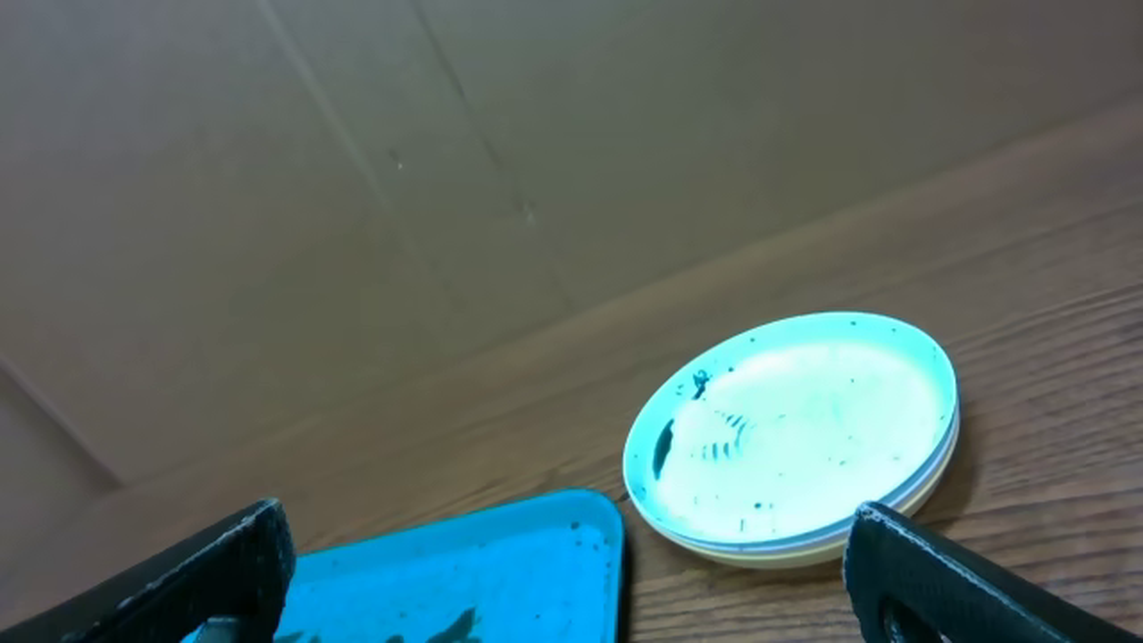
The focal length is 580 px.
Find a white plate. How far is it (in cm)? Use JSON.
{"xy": [795, 427], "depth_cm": 33.3}
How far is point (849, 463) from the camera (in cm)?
29.2
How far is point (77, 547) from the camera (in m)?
0.771
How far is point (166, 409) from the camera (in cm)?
81.9
